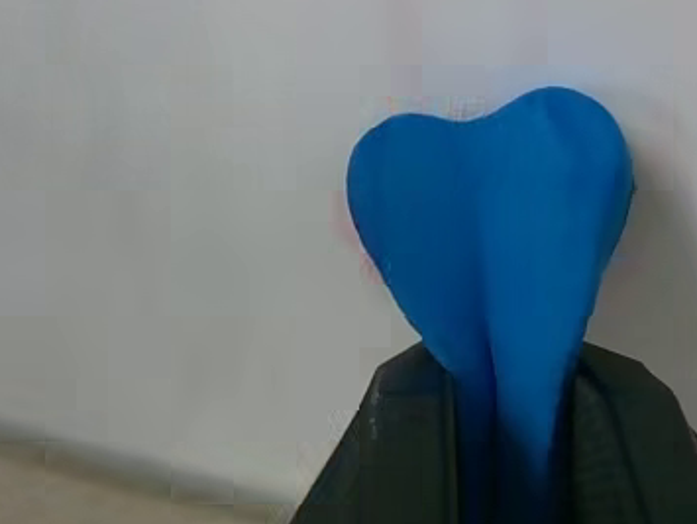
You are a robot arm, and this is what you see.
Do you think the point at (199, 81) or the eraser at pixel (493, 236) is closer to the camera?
eraser at pixel (493, 236)
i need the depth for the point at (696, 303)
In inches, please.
4.3
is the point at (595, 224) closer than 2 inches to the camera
no
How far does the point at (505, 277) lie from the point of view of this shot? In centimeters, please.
8.7
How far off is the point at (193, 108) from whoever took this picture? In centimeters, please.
12.4
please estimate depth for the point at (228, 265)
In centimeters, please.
13.5
